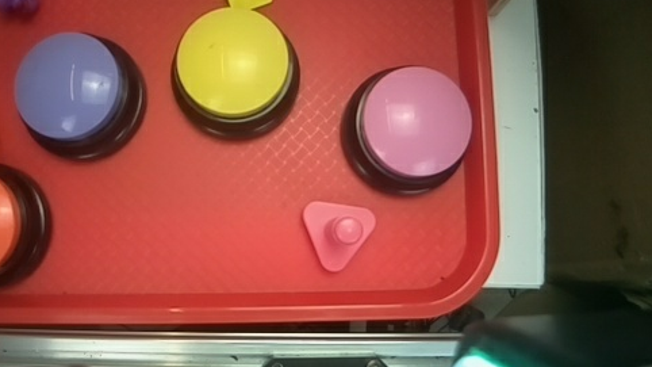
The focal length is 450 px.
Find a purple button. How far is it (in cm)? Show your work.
Pixel: (76, 90)
Edges: (30, 129), (108, 50)
Span in pixels = sqrt((108 - 30)**2 + (129 - 50)**2) = 111 px
Actual span ~ 6.8 cm
Depth = focal length * actual span / span in pixels = 450 * 6.8 / 111 = 27.6 cm
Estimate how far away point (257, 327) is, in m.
0.291
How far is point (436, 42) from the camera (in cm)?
30.4
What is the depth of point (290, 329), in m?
0.293
